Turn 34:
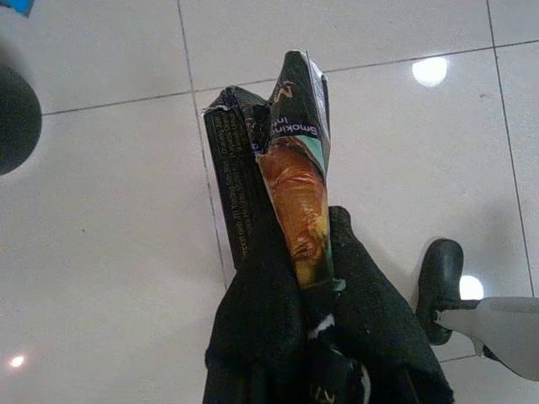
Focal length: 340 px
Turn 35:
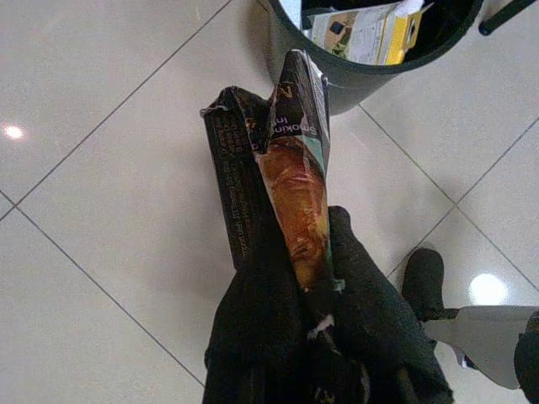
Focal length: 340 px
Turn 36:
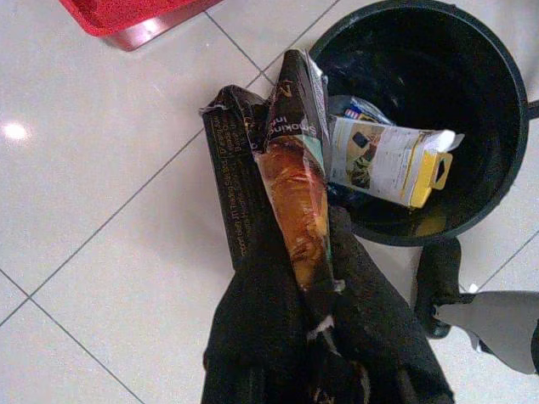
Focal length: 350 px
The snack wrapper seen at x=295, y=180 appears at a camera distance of 7.4 cm.
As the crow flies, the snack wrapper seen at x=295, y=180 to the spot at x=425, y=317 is 63.4 cm.
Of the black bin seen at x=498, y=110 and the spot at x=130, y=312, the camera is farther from the spot at x=130, y=312.
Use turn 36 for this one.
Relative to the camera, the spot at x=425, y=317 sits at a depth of 60.6 cm.
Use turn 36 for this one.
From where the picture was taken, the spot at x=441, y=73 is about 43.5 cm away.
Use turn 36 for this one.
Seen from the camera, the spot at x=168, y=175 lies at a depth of 60.0 cm.
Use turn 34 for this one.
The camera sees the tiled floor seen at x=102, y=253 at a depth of 58.7 cm.
